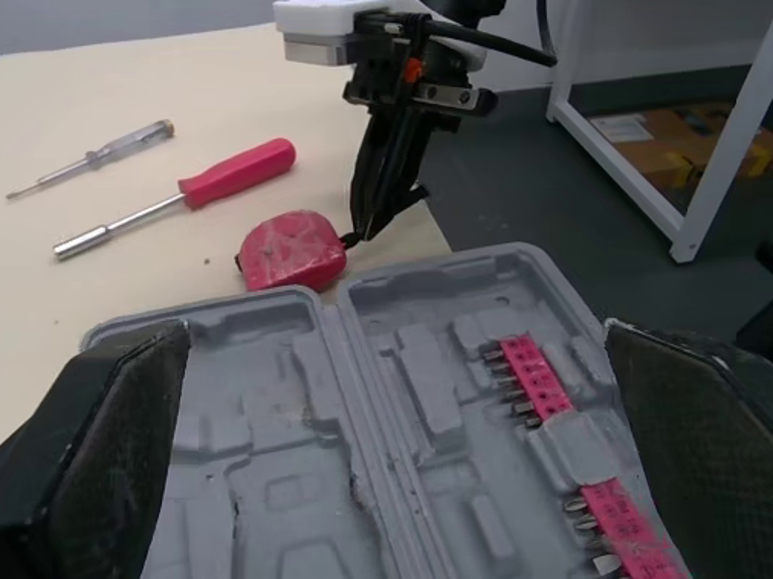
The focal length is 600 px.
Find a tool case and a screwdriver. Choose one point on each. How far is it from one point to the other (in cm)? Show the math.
Tool case: at (378, 486), depth ≈ 23.5 cm
Screwdriver: at (261, 164), depth ≈ 40.4 cm
Offset across the image ≈ 17.6 cm
Depth offset = 40.4 − 23.5 = 16.9 cm
Distance = √(offset across the image² + depth offset²) = √(17.6² + 16.9²) = 24.4 cm
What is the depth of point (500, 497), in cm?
24.1
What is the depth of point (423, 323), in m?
0.31
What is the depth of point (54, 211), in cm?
39.2
